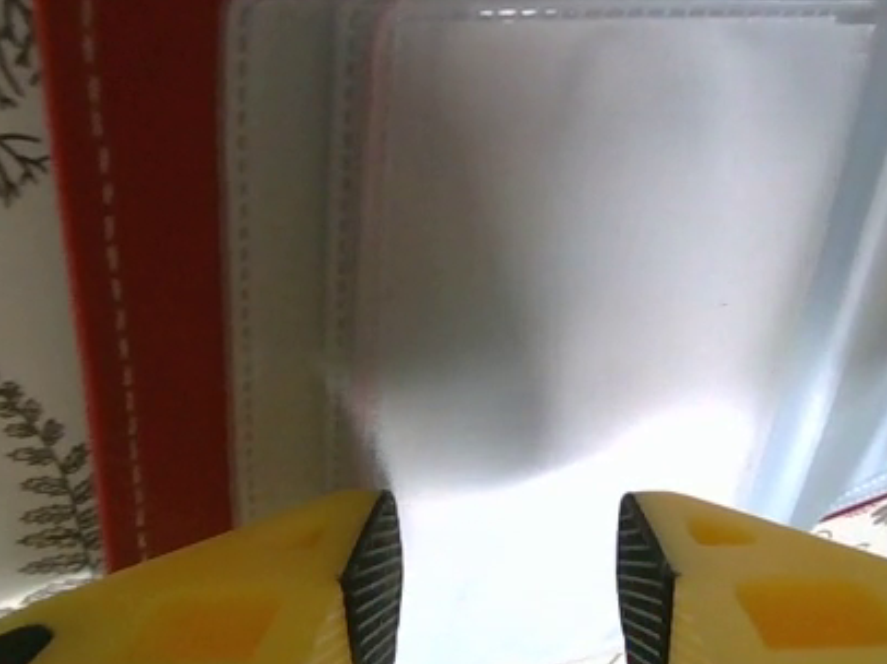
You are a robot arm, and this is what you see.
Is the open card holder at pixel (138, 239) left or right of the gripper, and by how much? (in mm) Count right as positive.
-33
